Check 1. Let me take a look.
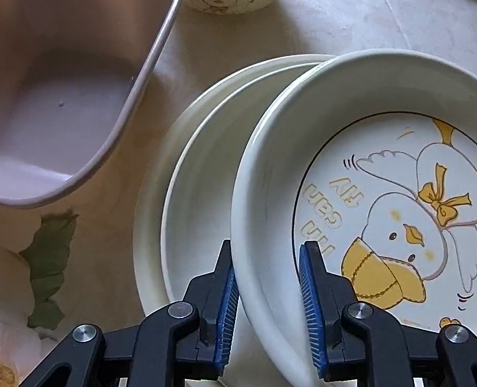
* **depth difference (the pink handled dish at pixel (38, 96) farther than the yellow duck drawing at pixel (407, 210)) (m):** 0.05
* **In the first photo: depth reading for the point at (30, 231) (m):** 0.16
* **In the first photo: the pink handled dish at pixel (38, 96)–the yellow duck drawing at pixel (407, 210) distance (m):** 0.23
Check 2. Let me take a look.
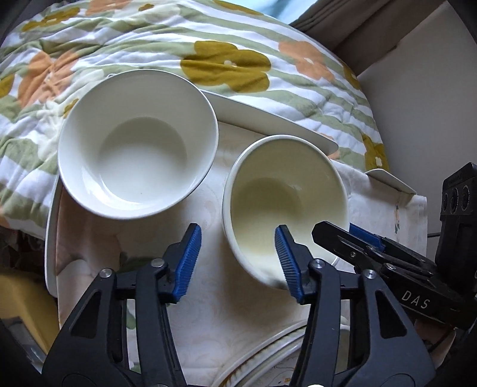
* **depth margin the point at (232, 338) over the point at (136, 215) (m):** 0.05
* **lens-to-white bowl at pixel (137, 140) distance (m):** 0.15
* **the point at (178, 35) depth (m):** 0.43
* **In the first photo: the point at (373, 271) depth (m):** 0.13
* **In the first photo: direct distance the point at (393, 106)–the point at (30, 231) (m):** 0.21
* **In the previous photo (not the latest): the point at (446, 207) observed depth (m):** 0.13
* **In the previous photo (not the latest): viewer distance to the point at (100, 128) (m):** 0.18
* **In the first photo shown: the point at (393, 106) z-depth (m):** 0.15
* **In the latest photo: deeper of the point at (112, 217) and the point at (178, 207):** point at (178, 207)
